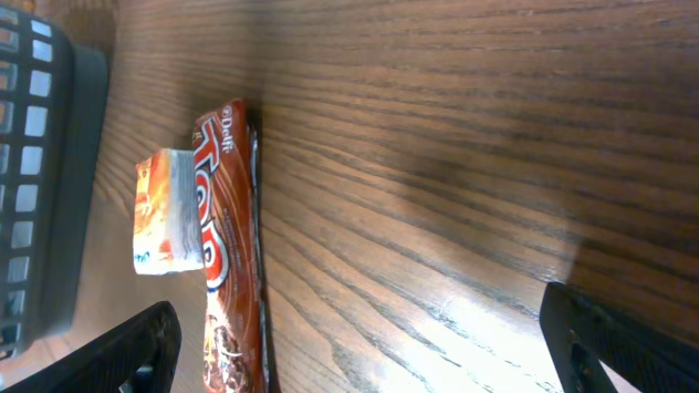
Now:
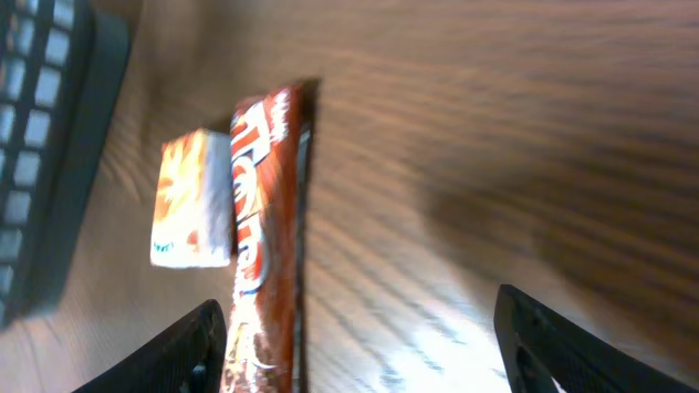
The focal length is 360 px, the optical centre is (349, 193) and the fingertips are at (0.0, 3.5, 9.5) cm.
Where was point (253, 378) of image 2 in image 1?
[224, 366]
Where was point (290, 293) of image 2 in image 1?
[253, 287]
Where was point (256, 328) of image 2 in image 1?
[222, 321]
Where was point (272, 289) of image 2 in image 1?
[233, 285]
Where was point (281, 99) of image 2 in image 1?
[226, 114]
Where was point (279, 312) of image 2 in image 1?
[242, 305]
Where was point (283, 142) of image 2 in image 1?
[231, 152]
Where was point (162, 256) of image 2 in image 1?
[142, 265]
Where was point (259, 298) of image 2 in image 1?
[221, 294]
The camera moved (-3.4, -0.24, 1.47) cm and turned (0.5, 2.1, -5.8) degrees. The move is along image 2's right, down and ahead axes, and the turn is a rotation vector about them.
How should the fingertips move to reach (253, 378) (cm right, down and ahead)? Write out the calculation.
In image 1: (224, 366)
Lens distortion: small
Without the rotation = (224, 366) rotated by (-0.5, -2.1, 5.8) degrees = (191, 358)
Disparity in x = 191 - 253 = -62 px
Pixels from centre = 191 - 349 = -158 px
Depth = (focal length × move right - pixels from centre × move ahead) / disparity = (360 × (-3.4) - (-158) × 1.47) / (-62) = (-1224 - (-232.26)) / (-62) = -991.74 / (-62) = 16.0 cm
Right of the camera = (x - centre x) × depth / focal length = (253 - 349) × 16.0 / 360 = -4.3 cm
Down from the camera = (y - centre y) × depth / focal length = (378 - 193) × 16.0 / 360 = 8.2 cm
From the fingertips = (right, down, depth) - fingertips = (-4.3, 8.2, 16.0) - (0.0, 3.5, 9.5) = (-4.3, 4.7, 6.5) cm
If I closed now, would that point be between the fingertips? no
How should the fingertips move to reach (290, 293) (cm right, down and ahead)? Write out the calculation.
In image 1: (253, 287)
Lens distortion: small
Without the rotation = (253, 287) rotated by (-0.5, -2.1, 5.8) degrees = (229, 280)
Disparity in x = 229 - 290 = -61 px
Pixels from centre = 229 - 349 = -120 px
Depth = (focal length × move right - pixels from centre × move ahead) / disparity = (360 × (-3.4) - (-120) × 1.47) / (-61) = (-1224 - (-176.4)) / (-61) = -1047.6 / (-61) = 17.2 cm
Right of the camera = (x - centre x) × depth / focal length = (290 - 349) × 17.2 / 360 = -2.8 cm
Down from the camera = (y - centre y) × depth / focal length = (293 - 193) × 17.2 / 360 = 4.8 cm
From the fingertips = (right, down, depth) - fingertips = (-2.8, 4.8, 17.2) - (0.0, 3.5, 9.5) = (-2.8, 1.3, 7.7) cm
If I closed now, would that point be between the fingertips? no
